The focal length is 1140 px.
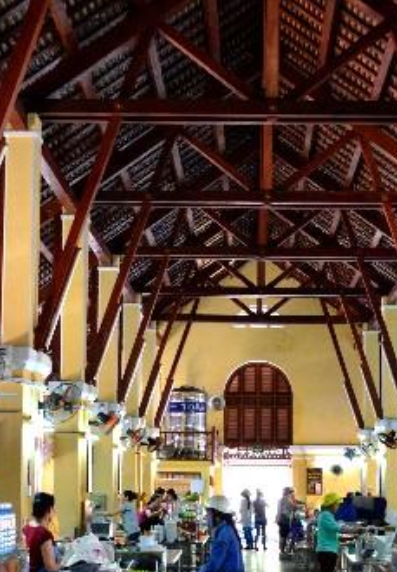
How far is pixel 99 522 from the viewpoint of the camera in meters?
16.1

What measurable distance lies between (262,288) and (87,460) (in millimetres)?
10506

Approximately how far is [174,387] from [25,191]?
819 inches

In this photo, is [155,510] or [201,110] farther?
[155,510]

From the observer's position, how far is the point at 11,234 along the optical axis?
13.6 m

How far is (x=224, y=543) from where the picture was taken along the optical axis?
365 inches

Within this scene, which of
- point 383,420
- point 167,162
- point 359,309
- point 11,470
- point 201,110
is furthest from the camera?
point 359,309

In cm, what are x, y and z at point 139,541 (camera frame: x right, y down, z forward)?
(-80, 346, 1533)

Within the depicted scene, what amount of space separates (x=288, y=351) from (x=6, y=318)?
73.2 ft

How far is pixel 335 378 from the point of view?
3458cm

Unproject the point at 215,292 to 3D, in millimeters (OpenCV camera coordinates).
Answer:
(401, 150, 26263)

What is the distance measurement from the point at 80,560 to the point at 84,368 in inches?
397

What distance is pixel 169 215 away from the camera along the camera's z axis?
86.8 feet

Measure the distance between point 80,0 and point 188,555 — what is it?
336 inches

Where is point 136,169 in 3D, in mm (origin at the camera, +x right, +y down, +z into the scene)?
(-1123, -2107, 21191)

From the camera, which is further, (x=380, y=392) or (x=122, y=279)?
(x=380, y=392)

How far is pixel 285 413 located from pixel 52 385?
19.2 m

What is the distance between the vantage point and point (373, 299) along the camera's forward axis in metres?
22.3

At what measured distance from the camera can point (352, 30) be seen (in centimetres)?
1621

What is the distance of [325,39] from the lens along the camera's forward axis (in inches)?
653

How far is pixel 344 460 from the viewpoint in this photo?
111 ft

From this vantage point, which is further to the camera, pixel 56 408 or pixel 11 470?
pixel 56 408

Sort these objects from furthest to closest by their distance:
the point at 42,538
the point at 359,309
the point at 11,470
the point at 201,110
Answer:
the point at 359,309, the point at 201,110, the point at 11,470, the point at 42,538
